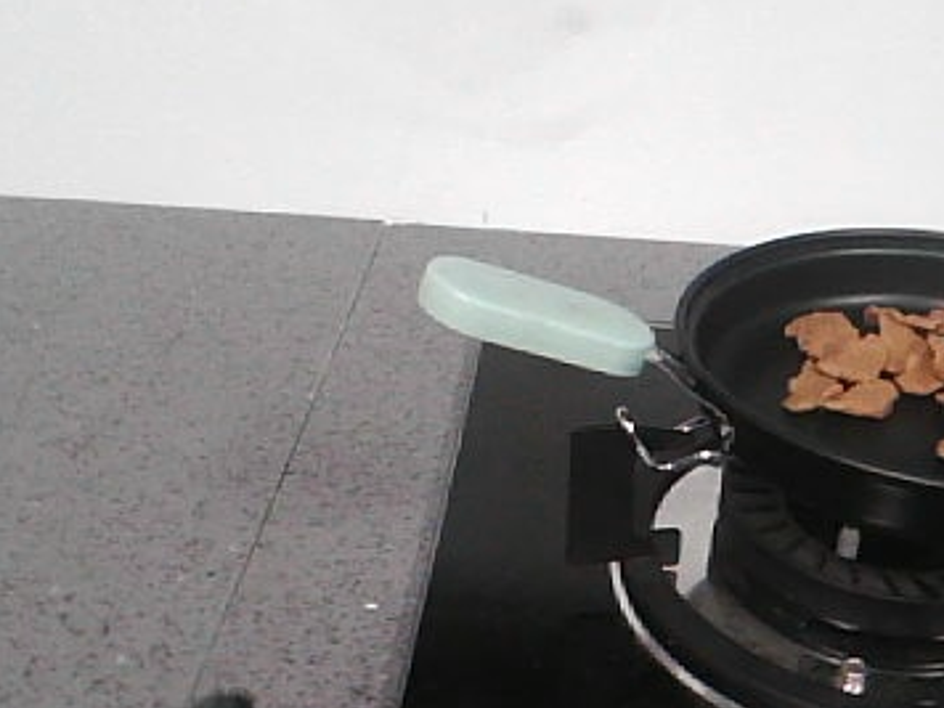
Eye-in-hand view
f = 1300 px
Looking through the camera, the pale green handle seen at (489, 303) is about 32.9 cm away.
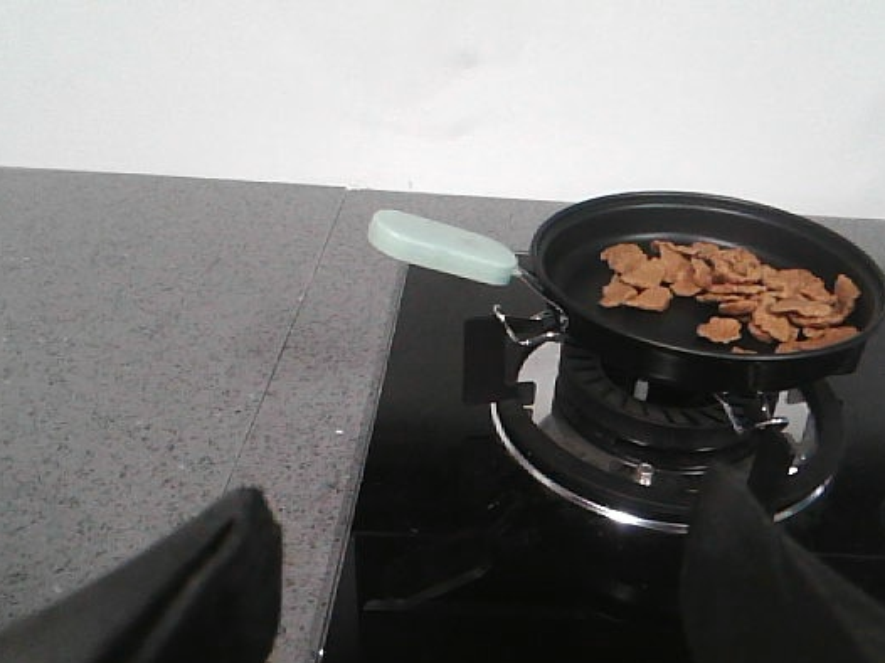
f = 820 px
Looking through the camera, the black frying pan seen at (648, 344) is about 32.9 cm away.
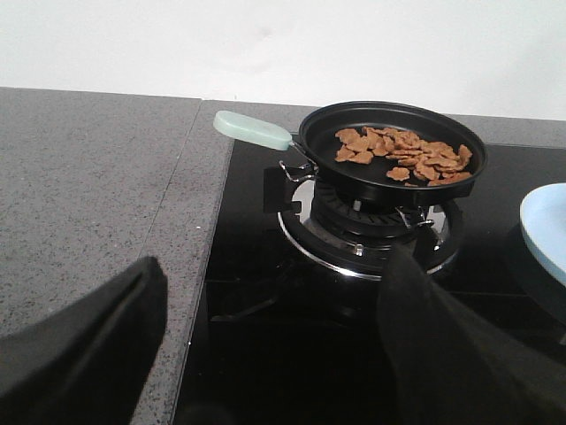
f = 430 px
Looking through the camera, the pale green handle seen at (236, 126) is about 32.8 cm away.
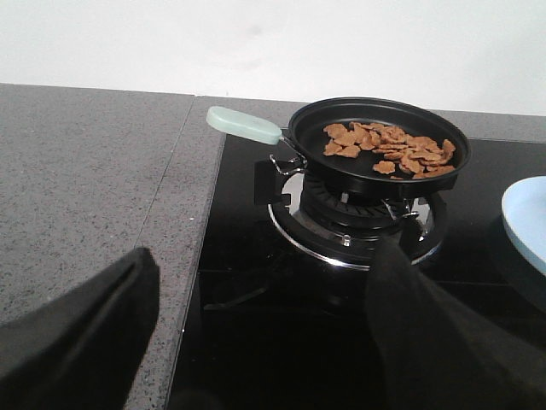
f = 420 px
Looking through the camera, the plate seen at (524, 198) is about 43.0 cm away.
